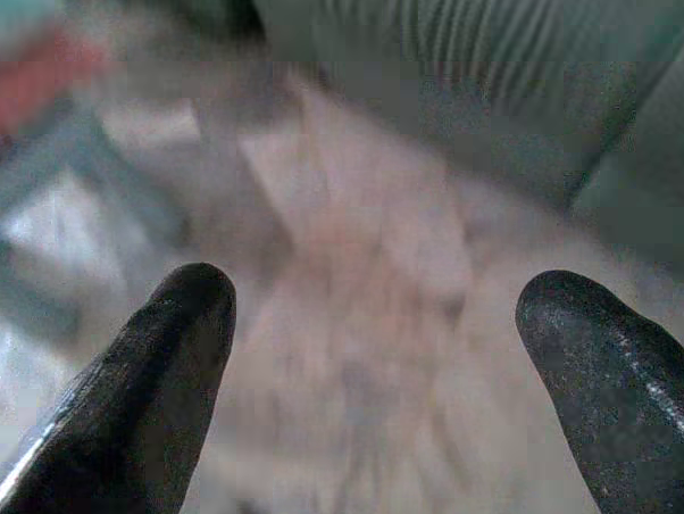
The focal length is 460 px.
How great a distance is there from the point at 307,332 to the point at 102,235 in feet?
1.629

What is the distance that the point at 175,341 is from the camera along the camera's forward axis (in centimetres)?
7.2

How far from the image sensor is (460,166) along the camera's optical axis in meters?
0.925

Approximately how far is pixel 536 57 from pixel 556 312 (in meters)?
0.558

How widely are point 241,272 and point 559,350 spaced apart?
2.782 ft

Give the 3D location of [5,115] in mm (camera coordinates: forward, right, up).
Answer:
(637, -457, 192)

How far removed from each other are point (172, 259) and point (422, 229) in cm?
50.0

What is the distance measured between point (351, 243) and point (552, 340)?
31.90 inches

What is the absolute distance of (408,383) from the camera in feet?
2.519

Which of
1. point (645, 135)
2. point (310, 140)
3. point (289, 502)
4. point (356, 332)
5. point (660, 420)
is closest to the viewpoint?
point (660, 420)

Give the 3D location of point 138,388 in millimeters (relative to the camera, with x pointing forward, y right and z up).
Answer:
(62, -27, -18)

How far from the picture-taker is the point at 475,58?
0.604 metres

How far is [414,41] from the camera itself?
64.4 cm

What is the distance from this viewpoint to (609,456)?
0.246ft

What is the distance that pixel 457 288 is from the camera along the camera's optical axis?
838 mm

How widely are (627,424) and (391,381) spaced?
730mm

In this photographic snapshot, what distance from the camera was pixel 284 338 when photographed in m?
0.833

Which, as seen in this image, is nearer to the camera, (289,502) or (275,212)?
(289,502)

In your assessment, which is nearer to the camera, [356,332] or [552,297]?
[552,297]

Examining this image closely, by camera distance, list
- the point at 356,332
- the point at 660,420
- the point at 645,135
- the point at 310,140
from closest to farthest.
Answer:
the point at 660,420 → the point at 645,135 → the point at 356,332 → the point at 310,140

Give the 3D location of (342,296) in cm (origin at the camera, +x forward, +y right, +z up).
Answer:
(85.6, 0.2, -7.2)

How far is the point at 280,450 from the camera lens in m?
0.737

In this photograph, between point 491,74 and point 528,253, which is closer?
point 491,74
